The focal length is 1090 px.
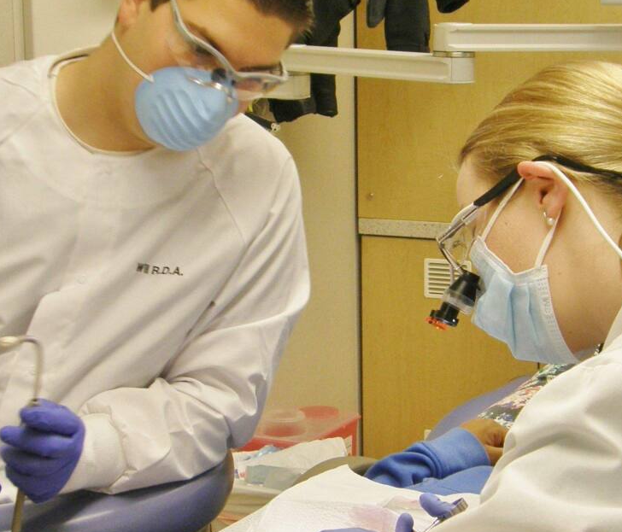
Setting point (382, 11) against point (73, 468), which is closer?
point (73, 468)

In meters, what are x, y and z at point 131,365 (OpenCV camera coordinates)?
(-0.29, 0.16, 1.75)

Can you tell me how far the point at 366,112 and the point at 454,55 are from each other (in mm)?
1557

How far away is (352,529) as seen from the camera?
1.55 m

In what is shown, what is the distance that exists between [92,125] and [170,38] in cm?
21

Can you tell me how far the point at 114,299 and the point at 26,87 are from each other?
14.8 inches

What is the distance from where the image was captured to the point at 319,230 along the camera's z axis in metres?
3.67

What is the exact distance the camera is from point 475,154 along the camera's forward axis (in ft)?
4.55

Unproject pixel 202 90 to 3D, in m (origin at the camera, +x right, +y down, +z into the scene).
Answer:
(-0.16, -0.27, 1.65)

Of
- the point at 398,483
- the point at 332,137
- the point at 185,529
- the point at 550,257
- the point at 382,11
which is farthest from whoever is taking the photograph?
the point at 332,137

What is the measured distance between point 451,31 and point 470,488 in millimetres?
880

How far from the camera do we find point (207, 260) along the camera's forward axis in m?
1.77

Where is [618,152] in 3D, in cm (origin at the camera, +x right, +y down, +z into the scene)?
(36, -13, 126)

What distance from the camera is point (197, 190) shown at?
5.96ft

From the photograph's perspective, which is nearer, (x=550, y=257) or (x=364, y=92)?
(x=550, y=257)

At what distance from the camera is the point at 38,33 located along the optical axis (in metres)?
2.23

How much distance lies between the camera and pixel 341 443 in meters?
2.87

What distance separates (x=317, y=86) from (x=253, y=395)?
5.12ft

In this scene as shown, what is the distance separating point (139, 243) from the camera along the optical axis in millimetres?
1752

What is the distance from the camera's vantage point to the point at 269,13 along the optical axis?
1685 mm

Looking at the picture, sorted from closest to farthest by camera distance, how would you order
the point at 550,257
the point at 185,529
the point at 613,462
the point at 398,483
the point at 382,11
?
the point at 613,462, the point at 550,257, the point at 185,529, the point at 398,483, the point at 382,11

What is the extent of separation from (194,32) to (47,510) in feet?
2.42

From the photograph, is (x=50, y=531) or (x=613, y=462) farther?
(x=50, y=531)
